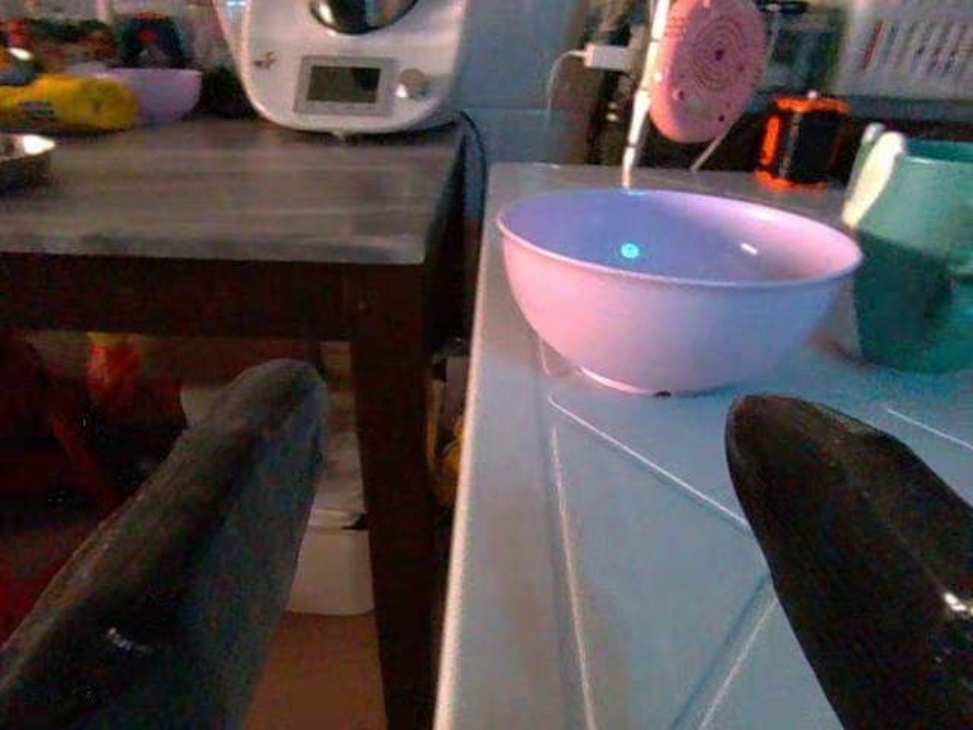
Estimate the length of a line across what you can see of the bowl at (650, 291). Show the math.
Actual size ≈ 11.8 cm
Opposite edges: (511, 287), (834, 297)
Size in pixels = √((834 - 511)² + (297 - 287)²) = 323 px
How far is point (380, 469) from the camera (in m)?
0.562
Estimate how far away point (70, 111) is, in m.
0.722
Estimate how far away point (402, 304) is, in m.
0.462
